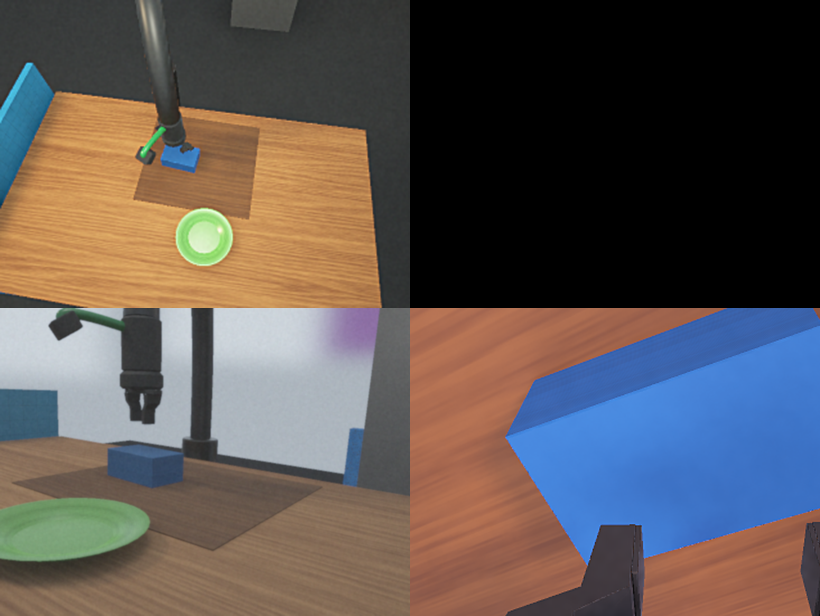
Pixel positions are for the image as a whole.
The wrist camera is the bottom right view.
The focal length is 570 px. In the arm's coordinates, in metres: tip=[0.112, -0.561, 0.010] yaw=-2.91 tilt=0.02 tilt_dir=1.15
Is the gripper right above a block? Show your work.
Block: at (693, 429)
Spot straight below the gripper: (715, 460)
Gap right in the picture: about -0.006 m
Gap up in the picture: about 0.012 m
Picture right, in the arm's axes = (cos(yaw), sin(yaw)) = (cos(-2.91), sin(-2.91)) = (-0.973, -0.230)
Picture up, in the arm's axes = (-sin(yaw), cos(yaw)) = (0.230, -0.973)
Move = gap right * picture right + gap up * picture up = -0.006 * (-0.973, -0.230) + 0.012 * (0.230, -0.973) = (0.009, -0.010) m
New position = tip + move = (0.112, -0.561) + (0.009, -0.010) = (0.121, -0.571) m
Length of the move = sqrt(0.009^2 + (-0.010)^2) = 0.013 m
Lined up (within 0.02 m)? 0.013 < 0.02, so yes
